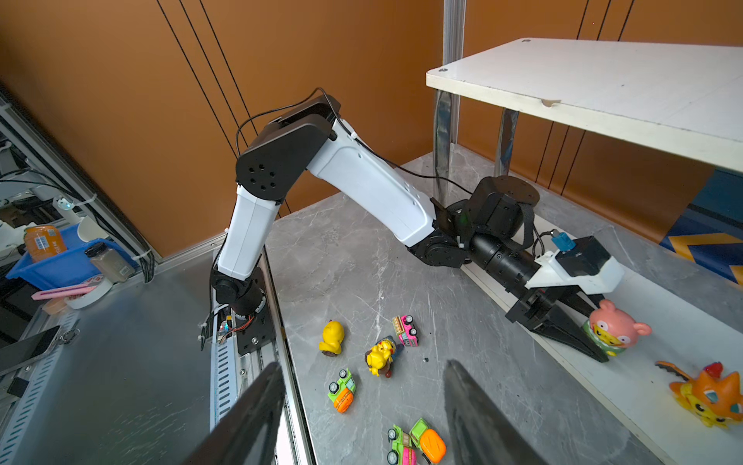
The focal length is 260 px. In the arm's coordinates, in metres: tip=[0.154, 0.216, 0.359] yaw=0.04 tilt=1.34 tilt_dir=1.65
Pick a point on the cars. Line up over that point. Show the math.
Cars: pixel (341, 390)
Where the gripper would land: below the image
Error right in the image: about -0.085 m
Error up in the image: about 0.110 m
Image right, in the arm's axes = (cos(yaw), sin(yaw)) = (cos(0.04), sin(0.04)) = (0.999, 0.040)
Image up, in the arm's axes = (-sin(yaw), cos(yaw)) = (-0.040, 0.999)
Move = error right * image right + error up * image up = -0.085 * (0.999, 0.040) + 0.110 * (-0.040, 0.999) = (-0.089, 0.106) m
Goal = tip + move = (0.154, 0.216) + (-0.089, 0.106) = (0.065, 0.322) m
Length of the move = sqrt((-0.089)^2 + 0.106^2) = 0.138 m
Lined up before the move (within 0.02 m)? 0.138 >= 0.02, so no
